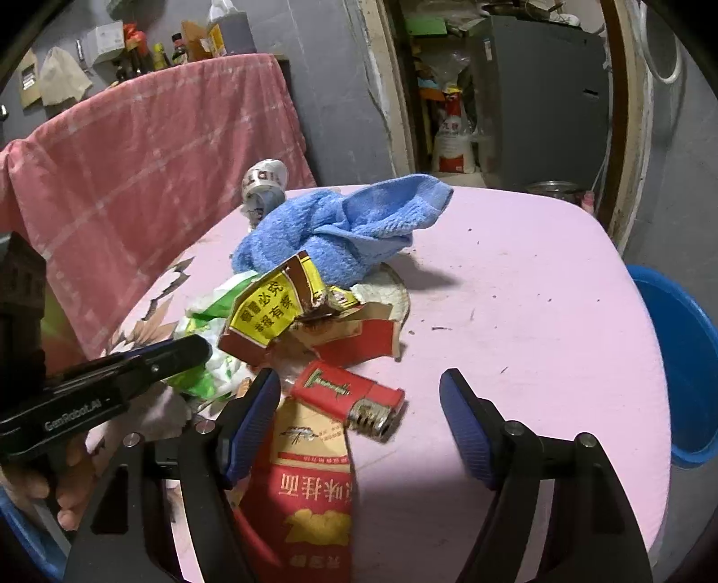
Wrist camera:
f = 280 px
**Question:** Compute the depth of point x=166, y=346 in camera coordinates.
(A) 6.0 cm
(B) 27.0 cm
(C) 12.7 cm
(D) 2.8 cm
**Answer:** C

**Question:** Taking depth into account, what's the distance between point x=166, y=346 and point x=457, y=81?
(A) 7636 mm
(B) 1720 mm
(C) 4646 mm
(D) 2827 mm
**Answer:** B

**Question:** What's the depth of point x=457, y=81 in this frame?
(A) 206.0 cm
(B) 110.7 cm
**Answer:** B

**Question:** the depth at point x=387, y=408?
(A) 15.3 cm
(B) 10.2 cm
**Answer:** B

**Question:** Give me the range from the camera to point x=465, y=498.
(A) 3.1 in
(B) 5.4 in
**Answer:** A

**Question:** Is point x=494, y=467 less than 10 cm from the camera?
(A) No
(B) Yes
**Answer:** B

